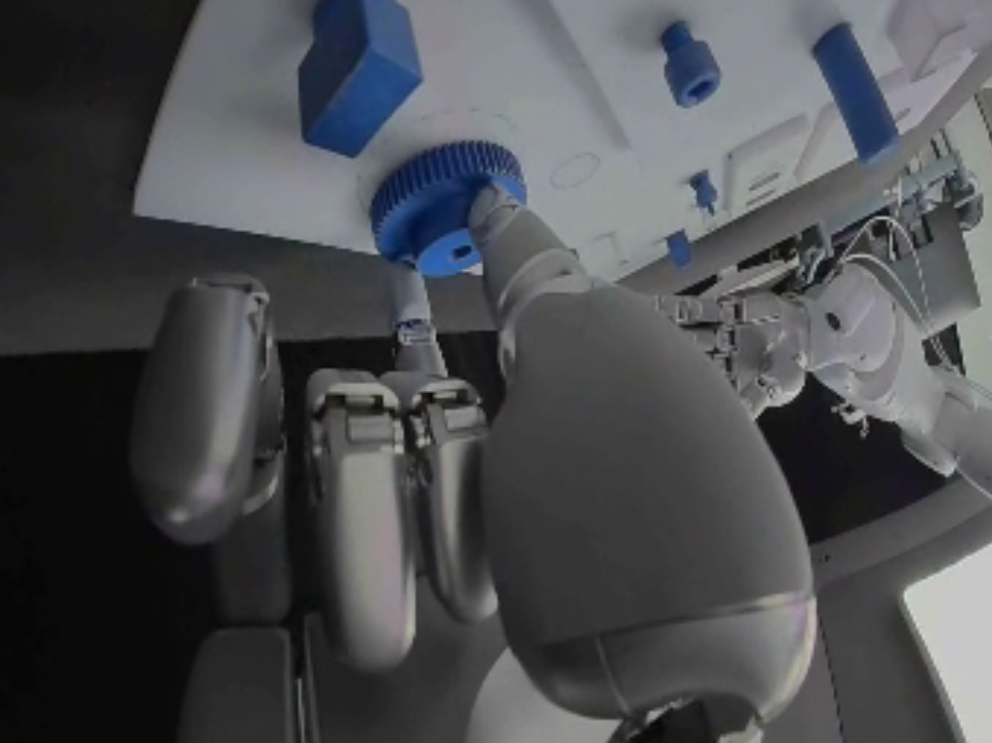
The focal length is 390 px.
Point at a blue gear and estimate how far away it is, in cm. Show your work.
Pixel: (419, 209)
Opposite edges: (404, 259), (488, 143)
Span in the image = √((488 - 404)² + (259 - 143)²) = 143 px
Physical span ≈ 4.6 cm
Depth = focal length · physical span / span in the image = 390 · 4.6 / 143 = 12.5 cm
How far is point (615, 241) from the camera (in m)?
0.274
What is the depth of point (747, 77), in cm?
11.0
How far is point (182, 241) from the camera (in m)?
0.112
